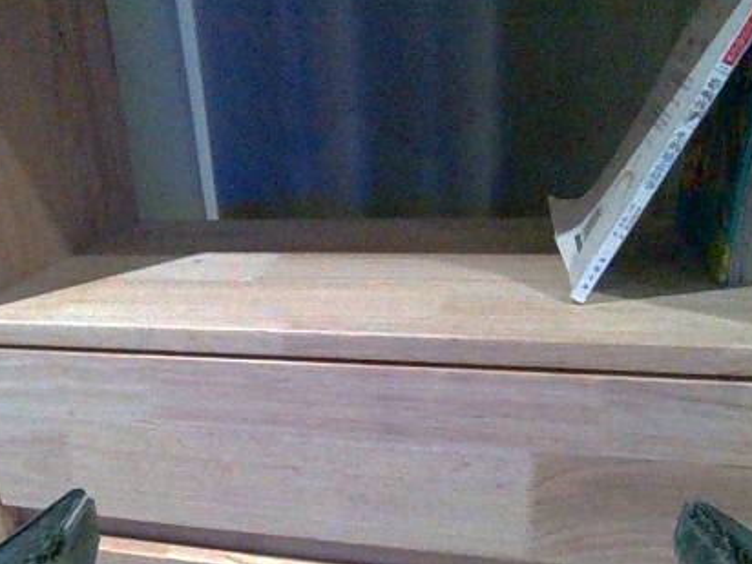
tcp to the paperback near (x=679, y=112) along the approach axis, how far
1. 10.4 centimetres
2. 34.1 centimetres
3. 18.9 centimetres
2.
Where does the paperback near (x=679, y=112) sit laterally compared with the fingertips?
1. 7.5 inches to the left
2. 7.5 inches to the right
2.
